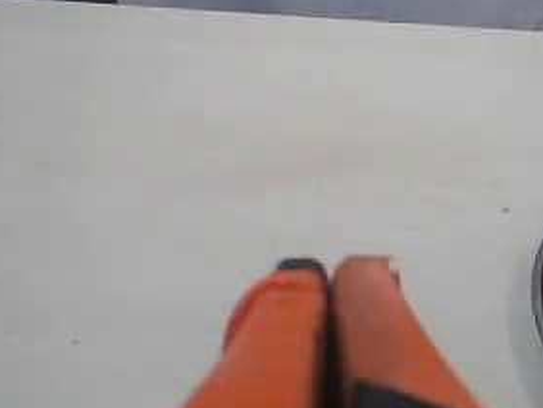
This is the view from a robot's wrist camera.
> How far away from the viewer does the surface at [128, 102] sit?
58.0 centimetres
> Does the camera see the surface at [218, 285] from a shorter distance than the surface at [233, 172]?
Yes
> What's the range from the camera to the surface at [239, 77]?
60.7 centimetres
> How far does the camera sit from the surface at [368, 249]?
46.0 centimetres
> As seen in the photo, which lies farther from the camera: the surface at [449, 407] or the surface at [62, 258]?
The surface at [62, 258]
> Distance from the surface at [449, 407] to the surface at [239, 77]?
53.3 centimetres
> Tell me the distance between the surface at [62, 258] and the surface at [233, 172].
10.6 centimetres
